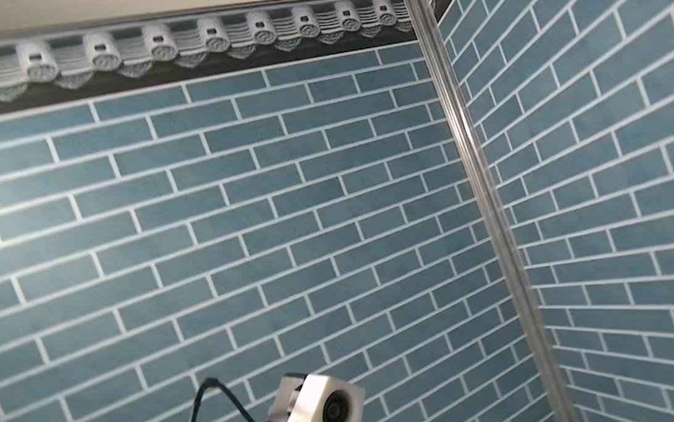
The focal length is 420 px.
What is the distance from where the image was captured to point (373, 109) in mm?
826

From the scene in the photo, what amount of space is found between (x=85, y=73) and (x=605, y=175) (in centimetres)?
78.5

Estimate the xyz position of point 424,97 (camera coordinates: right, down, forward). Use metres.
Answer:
(0.184, -0.214, 0.853)

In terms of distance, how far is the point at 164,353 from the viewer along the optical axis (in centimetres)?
68.5

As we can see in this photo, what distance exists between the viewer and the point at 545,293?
0.741 meters

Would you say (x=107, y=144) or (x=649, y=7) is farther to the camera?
(x=107, y=144)

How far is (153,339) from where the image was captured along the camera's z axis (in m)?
0.687

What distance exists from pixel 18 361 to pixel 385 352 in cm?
51.1

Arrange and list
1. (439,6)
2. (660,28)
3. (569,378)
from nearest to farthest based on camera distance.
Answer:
(660,28) < (569,378) < (439,6)

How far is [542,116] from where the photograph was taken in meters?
0.635

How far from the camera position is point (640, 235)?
505 millimetres

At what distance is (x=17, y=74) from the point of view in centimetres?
73.4

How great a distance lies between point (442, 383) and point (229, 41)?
0.679m

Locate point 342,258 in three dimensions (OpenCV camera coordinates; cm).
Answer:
(1.6, 8.2, 75.7)

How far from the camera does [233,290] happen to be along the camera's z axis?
28.25 inches

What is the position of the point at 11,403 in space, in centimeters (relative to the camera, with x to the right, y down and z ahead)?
(-41.7, 24.2, 64.9)

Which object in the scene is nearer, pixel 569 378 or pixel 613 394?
pixel 613 394

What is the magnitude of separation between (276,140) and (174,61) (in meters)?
0.188

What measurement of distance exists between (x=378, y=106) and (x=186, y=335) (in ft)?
1.633

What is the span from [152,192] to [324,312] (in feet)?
1.038

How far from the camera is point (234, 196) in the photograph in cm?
74.8

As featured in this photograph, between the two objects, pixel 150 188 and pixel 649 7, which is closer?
pixel 649 7

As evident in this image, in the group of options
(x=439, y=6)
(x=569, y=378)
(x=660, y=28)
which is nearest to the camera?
(x=660, y=28)
